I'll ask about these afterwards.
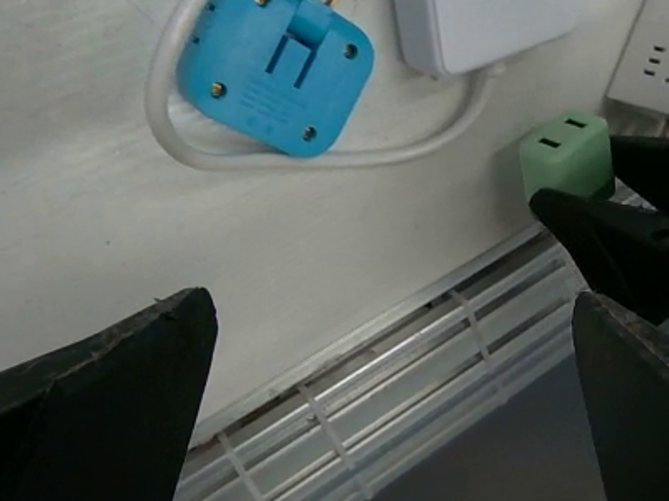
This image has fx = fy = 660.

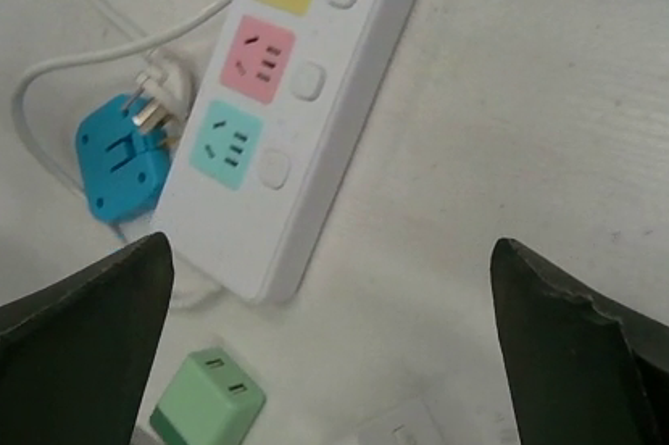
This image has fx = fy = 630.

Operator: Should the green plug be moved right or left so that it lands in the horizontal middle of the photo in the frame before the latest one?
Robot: left
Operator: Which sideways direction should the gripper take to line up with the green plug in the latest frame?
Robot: left
